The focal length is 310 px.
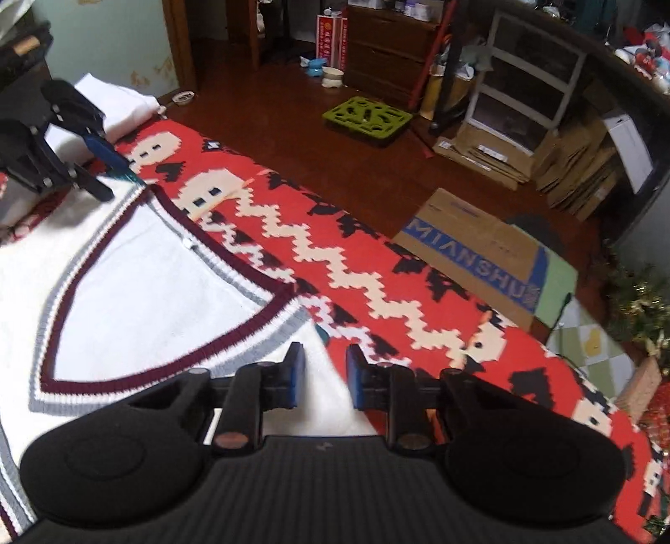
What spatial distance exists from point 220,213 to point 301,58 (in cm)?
190.0

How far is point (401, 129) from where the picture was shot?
1156 millimetres

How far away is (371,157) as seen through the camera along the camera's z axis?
1087 millimetres

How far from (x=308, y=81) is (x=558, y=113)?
1315 mm

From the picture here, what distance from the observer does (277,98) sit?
1369 millimetres

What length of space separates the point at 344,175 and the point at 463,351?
3.067 ft

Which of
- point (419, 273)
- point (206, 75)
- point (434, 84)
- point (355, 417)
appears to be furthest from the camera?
point (206, 75)

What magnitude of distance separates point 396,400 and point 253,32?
2.001 metres

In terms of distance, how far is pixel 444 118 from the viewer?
1166mm

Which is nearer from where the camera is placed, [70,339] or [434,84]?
[70,339]

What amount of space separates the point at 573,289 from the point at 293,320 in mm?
1010

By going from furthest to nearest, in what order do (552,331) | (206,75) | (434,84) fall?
(206,75), (434,84), (552,331)

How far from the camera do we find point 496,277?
78.4 centimetres

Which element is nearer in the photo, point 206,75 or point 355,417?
point 355,417

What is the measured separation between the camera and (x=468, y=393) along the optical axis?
0.072 metres

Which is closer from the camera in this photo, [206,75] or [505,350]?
[505,350]

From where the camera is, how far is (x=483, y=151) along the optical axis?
110.6 centimetres

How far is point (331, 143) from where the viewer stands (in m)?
1.131

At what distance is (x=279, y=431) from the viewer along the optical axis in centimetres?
13.9

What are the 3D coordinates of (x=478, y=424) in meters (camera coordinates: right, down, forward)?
(0.034, 0.033, 0.056)

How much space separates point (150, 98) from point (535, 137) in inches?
59.90

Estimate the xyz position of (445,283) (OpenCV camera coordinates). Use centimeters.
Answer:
(8.4, 0.6, 20.2)

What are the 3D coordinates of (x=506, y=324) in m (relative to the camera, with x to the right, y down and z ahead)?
(0.125, 0.034, 0.184)
